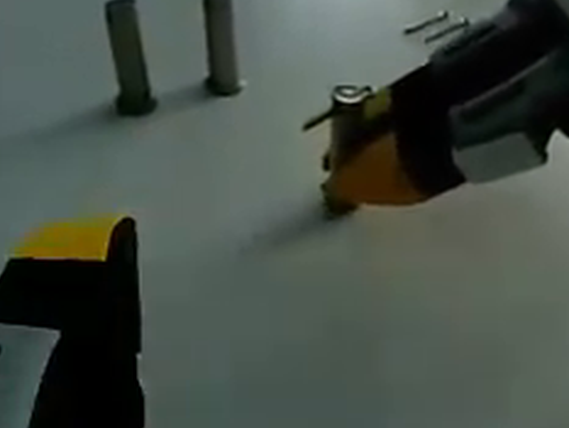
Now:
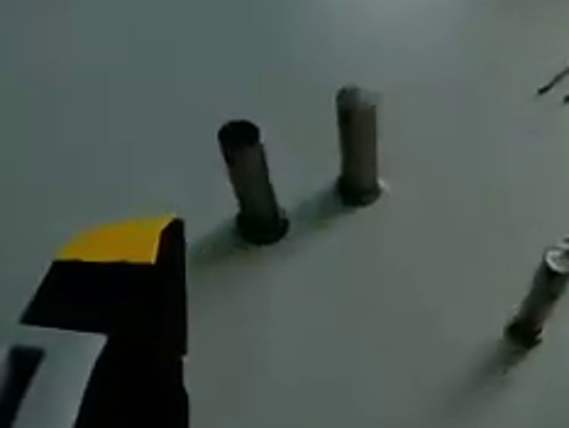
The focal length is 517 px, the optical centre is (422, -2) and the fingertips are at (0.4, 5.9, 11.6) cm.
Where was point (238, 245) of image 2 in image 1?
[114, 122]
